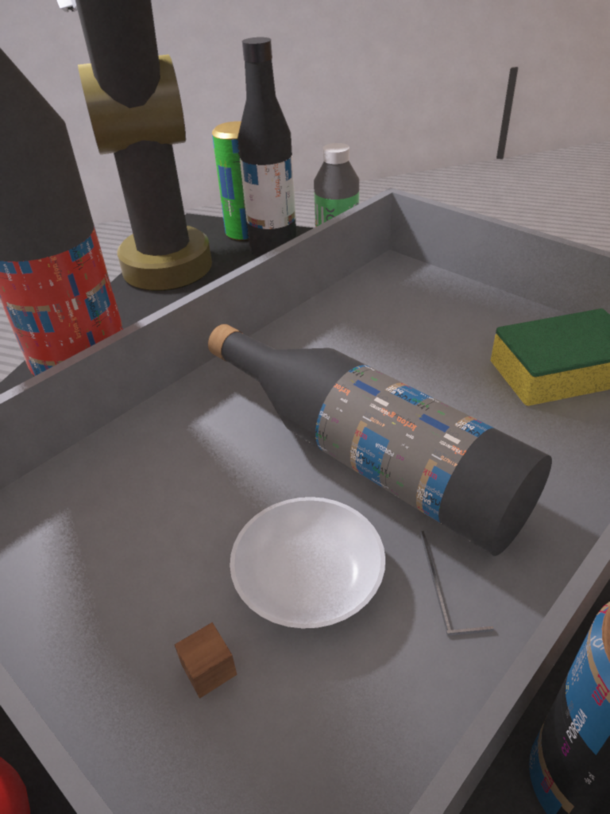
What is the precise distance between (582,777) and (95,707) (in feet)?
0.854

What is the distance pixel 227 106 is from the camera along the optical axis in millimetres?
2648

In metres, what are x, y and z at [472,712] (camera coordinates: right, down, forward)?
(0.094, 0.173, 0.354)

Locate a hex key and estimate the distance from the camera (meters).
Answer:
(442,600), 0.405 meters

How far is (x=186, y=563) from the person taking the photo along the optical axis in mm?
438

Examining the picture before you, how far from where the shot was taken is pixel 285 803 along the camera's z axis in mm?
325

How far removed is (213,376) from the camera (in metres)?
0.596

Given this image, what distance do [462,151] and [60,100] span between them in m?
1.845

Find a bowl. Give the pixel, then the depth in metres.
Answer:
[307, 562], 0.430 metres

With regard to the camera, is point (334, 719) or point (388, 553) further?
point (388, 553)

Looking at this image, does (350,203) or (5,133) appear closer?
(5,133)

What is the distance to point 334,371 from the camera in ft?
1.546

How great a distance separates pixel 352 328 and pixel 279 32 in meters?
2.368

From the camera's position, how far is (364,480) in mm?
489

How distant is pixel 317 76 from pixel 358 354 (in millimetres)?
2470

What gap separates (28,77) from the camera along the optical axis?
2.380 m

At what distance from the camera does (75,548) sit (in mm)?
452

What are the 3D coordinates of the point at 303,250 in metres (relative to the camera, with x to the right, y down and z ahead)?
(-0.001, -0.162, 0.650)

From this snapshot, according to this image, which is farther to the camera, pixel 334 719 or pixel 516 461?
pixel 516 461
